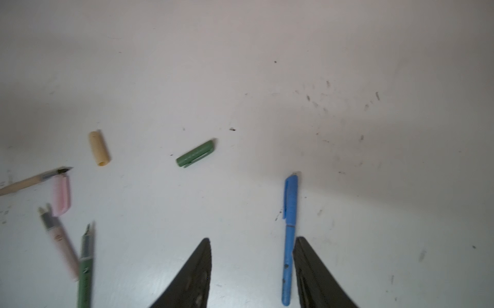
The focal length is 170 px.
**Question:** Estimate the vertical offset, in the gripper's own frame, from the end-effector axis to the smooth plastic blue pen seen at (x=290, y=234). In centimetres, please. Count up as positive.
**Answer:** -9.5

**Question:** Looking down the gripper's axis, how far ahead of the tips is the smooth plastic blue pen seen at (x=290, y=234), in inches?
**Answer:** 3.2

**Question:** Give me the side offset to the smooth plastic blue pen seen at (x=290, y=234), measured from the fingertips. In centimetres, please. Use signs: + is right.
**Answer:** 4.7

